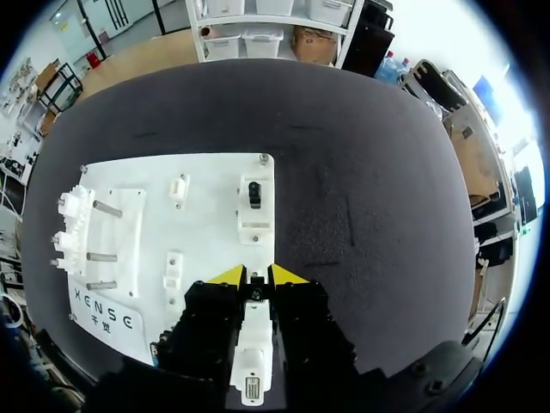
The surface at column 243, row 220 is 28 millimetres above the table.
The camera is 173 millimetres above the table.
